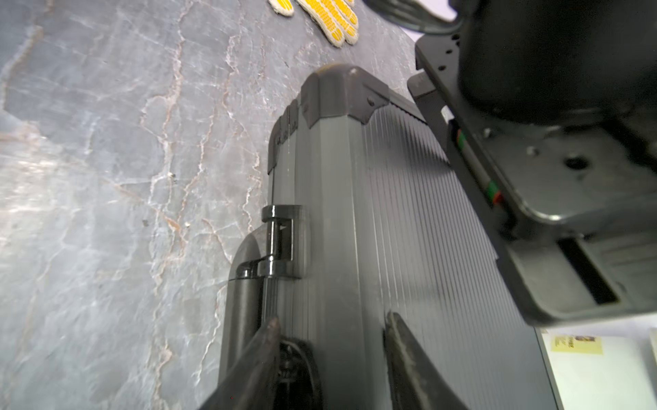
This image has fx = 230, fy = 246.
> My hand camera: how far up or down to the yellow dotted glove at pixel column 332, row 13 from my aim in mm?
Up 163mm.
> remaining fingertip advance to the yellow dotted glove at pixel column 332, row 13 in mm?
336mm.
